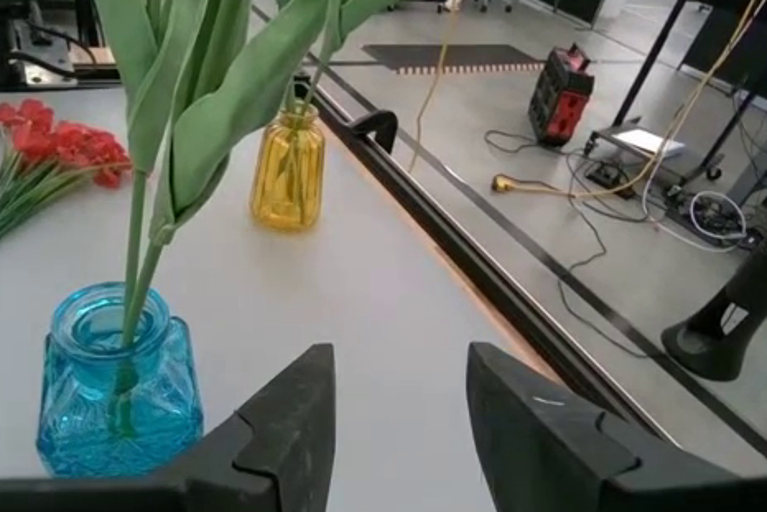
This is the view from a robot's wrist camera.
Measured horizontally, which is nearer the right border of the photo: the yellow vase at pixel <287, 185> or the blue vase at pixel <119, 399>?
The yellow vase.
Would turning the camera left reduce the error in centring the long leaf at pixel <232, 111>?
Yes.
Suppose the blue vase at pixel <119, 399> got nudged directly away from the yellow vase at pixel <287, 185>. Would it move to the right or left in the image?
Left.
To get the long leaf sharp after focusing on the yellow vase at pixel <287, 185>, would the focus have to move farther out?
No.
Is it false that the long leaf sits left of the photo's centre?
No.
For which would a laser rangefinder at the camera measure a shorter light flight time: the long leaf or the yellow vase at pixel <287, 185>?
The long leaf.
